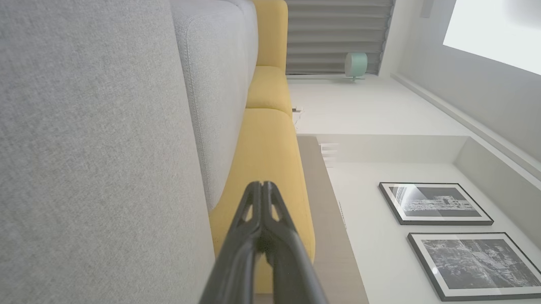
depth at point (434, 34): 119.1 inches
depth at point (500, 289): 46.3 inches
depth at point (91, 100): 6.6 inches
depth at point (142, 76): 9.4 inches
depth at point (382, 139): 83.5 inches
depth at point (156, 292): 9.8 inches
